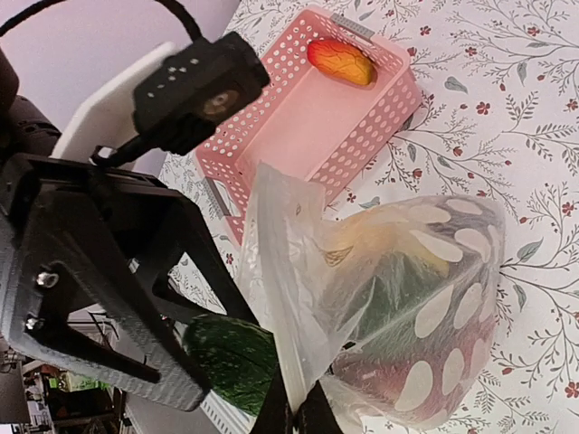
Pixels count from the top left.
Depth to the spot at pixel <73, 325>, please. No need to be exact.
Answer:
70 cm.
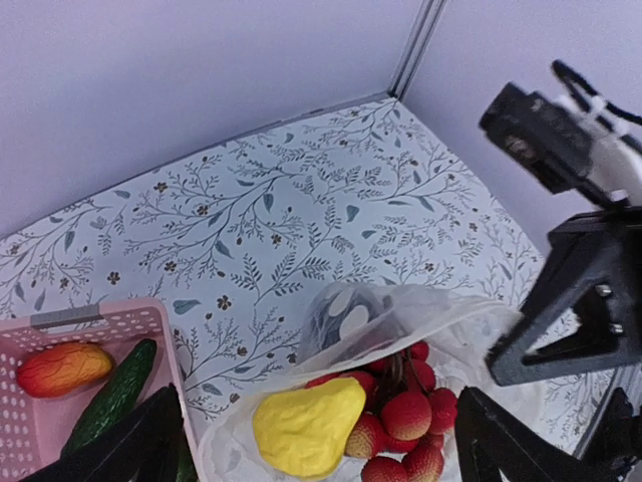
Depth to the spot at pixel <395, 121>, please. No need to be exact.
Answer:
62 cm.
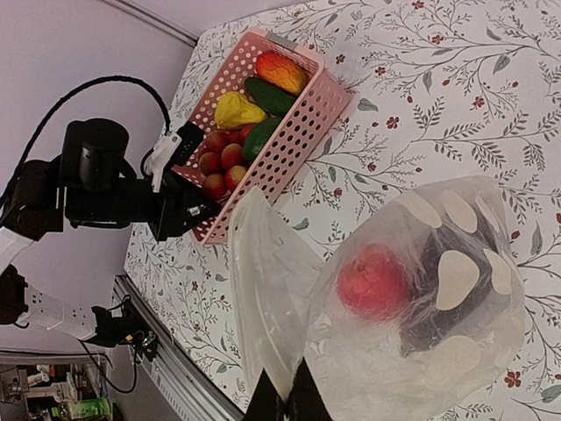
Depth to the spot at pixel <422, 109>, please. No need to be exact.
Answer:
31 cm.
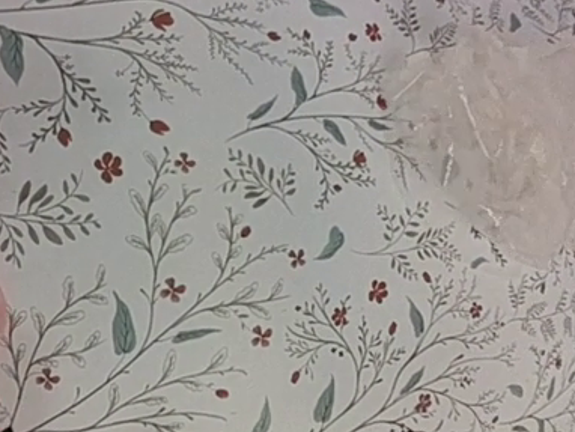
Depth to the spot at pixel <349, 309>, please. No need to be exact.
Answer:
34 cm.
